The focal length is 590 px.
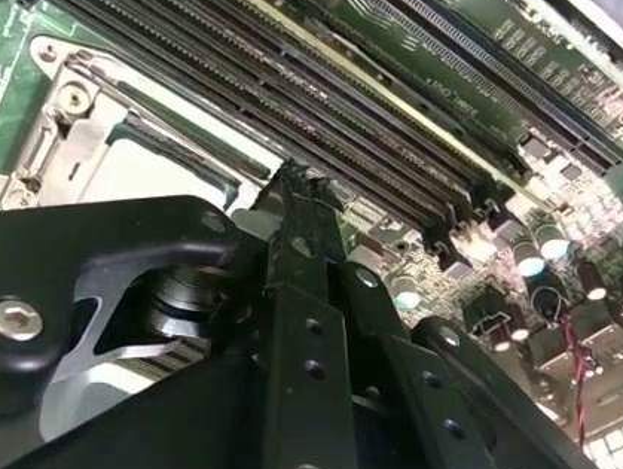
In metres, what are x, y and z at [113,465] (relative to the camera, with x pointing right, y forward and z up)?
(-0.021, 0.061, -0.025)

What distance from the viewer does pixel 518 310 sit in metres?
0.217

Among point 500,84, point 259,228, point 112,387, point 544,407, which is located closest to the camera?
point 259,228

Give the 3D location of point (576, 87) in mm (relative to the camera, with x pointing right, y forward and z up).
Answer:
(71, 165, 40)

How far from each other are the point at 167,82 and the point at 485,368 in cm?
11.3

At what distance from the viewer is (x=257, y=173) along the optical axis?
182mm

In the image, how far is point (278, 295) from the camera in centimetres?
9.6

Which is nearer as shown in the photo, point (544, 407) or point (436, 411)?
point (436, 411)

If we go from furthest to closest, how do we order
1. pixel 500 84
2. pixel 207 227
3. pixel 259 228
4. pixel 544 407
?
pixel 544 407 → pixel 500 84 → pixel 259 228 → pixel 207 227

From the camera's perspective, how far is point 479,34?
15.1 centimetres

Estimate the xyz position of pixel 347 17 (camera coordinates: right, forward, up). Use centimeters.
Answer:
(0.9, 15.3, 5.6)

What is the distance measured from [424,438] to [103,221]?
2.27 inches

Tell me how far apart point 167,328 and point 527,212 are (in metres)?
0.111

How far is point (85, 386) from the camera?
0.237m

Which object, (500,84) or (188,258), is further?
(500,84)

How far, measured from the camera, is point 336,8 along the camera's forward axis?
152mm

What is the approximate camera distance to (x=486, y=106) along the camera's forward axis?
0.170 meters

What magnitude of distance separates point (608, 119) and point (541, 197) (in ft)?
0.101

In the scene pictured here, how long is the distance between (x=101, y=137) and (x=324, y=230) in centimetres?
7.6

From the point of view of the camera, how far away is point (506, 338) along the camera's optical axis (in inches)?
8.46

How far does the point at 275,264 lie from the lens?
0.110 m

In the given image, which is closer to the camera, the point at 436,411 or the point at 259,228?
the point at 436,411

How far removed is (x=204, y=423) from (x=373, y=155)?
119 mm
